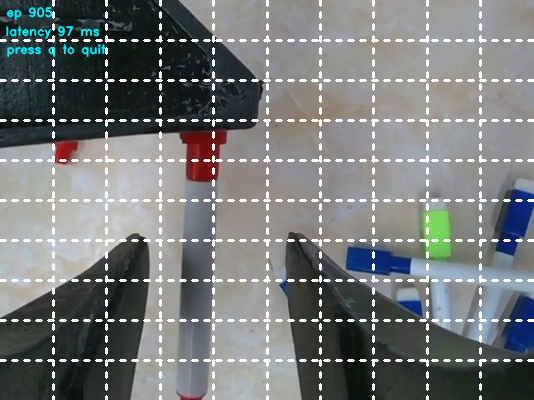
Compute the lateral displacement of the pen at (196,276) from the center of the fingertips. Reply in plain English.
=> Estimate: 0.2 in to the left.
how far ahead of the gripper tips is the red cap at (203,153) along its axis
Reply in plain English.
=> Around 0.3 in forward.
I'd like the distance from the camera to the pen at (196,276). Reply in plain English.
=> I'd estimate 5.4 in.
